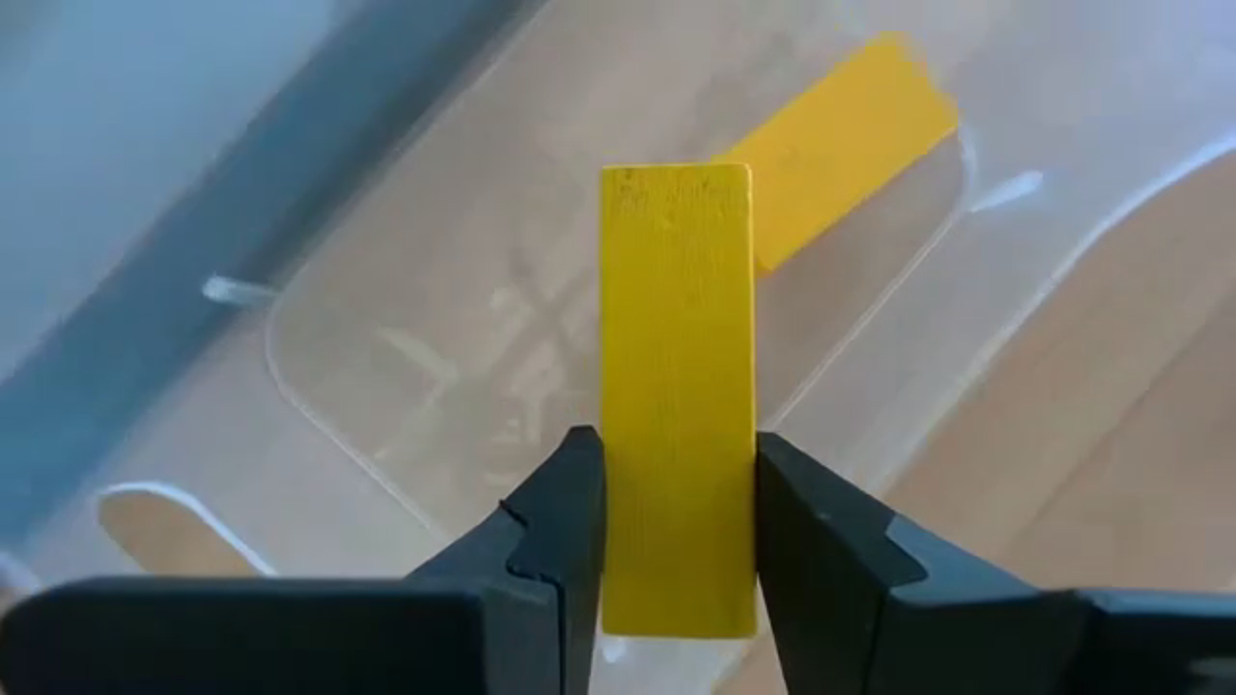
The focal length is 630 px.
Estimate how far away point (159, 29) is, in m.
0.157
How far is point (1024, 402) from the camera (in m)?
0.162
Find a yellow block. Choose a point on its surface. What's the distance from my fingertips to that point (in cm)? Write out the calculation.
Where the fingertips would meet: at (681, 463), depth ~ 11.0 cm
Yellow block: at (676, 209), depth ~ 9.6 cm
Ahead = object depth - fingertip depth = 9.6 - 11.0 = -1.4 cm
Right of the fingertips ~ -0.2 cm
Down from the fingertips ~ -4.1 cm
Straight-line distance = sqrt(ahead**2 + right**2 + down**2) = sqrt((-1.4)**2 + (-0.2)**2 + (-4.1)**2) = 4.3 cm
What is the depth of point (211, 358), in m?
0.160
